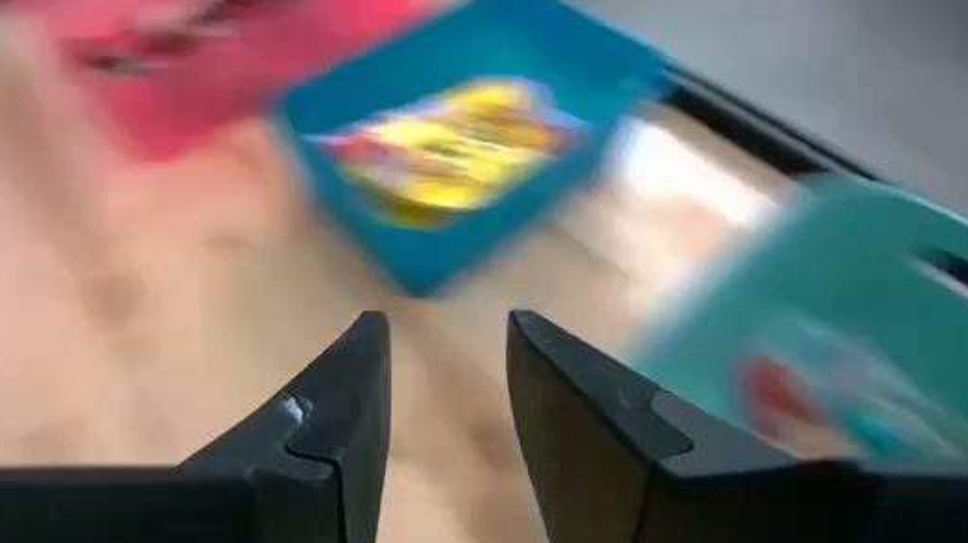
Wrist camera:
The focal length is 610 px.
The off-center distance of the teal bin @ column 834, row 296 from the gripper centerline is eighteen centimetres right.
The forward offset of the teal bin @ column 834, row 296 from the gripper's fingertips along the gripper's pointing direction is fifteen centimetres.
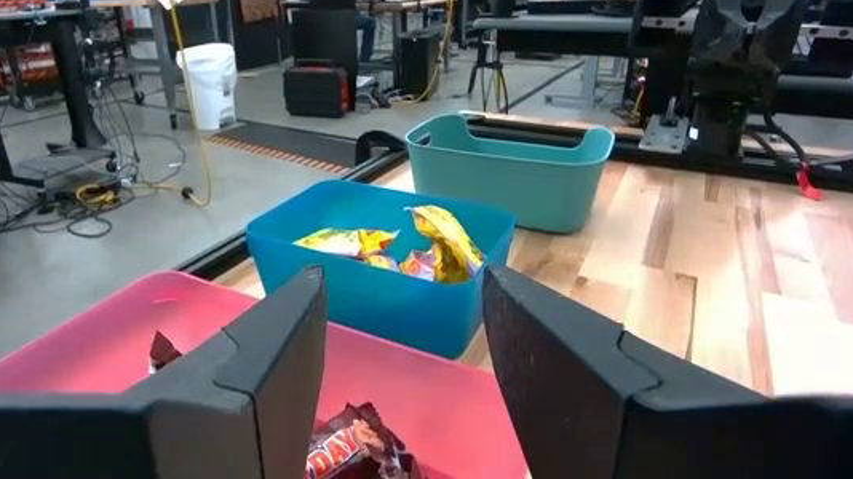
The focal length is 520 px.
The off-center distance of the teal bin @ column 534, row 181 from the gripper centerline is fifteen centimetres right.
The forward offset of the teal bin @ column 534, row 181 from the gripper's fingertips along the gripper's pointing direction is thirty-six centimetres.
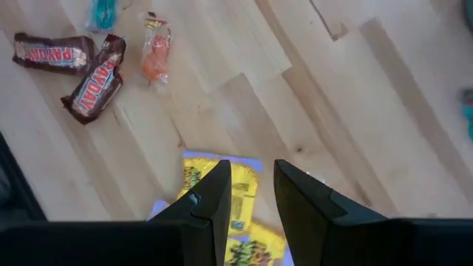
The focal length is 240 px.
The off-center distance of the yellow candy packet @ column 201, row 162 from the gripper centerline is four centimetres left.
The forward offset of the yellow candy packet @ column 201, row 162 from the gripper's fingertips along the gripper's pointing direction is eleven centimetres.
